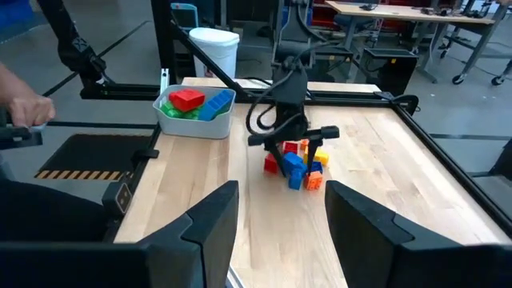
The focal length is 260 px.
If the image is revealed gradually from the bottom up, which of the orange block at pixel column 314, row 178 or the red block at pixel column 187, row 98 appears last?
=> the red block
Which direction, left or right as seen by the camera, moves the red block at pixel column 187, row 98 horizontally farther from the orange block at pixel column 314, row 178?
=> left
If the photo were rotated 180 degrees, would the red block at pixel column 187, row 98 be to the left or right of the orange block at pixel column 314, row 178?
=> right
